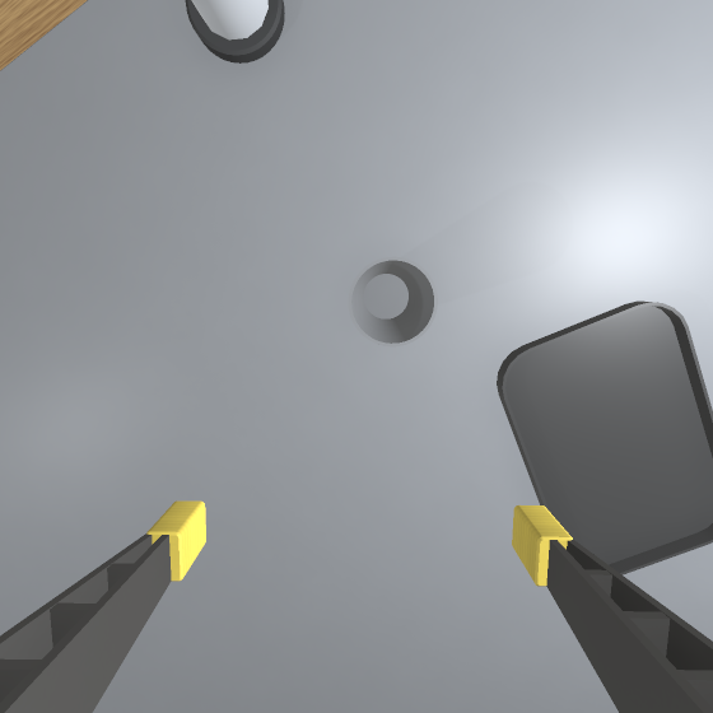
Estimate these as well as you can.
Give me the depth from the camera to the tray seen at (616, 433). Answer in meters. about 0.518 meters
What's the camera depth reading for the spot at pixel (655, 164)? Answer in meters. about 0.469 meters
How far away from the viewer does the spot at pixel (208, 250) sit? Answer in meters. about 0.485 meters
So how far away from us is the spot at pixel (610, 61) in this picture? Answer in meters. about 0.451 meters
